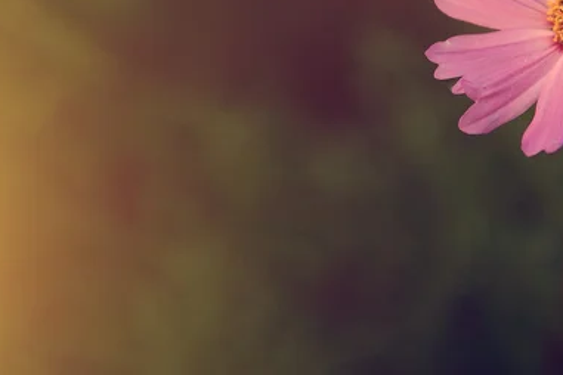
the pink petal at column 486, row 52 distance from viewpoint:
11.5 inches
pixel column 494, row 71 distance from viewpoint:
11.3 inches
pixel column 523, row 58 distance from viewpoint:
11.8 inches
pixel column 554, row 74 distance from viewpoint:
11.8 inches
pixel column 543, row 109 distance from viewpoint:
11.3 inches
